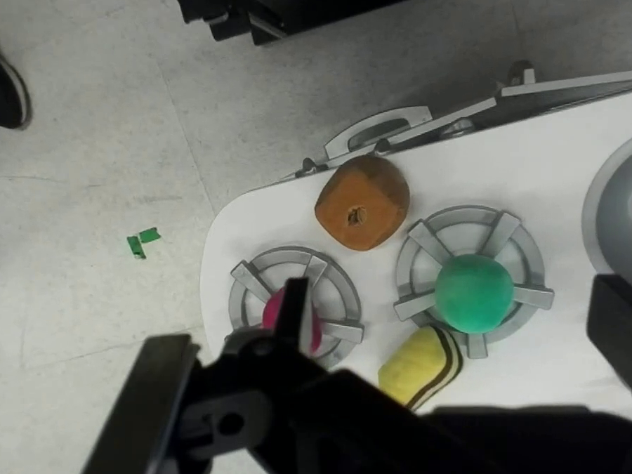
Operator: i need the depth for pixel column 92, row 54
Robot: 98.3cm
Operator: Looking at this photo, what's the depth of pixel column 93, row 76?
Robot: 99.3cm
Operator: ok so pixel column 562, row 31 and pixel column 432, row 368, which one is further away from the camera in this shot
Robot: pixel column 562, row 31
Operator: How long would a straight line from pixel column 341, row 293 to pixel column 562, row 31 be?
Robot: 61.1cm
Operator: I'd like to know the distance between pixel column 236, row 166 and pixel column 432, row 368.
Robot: 64.7cm
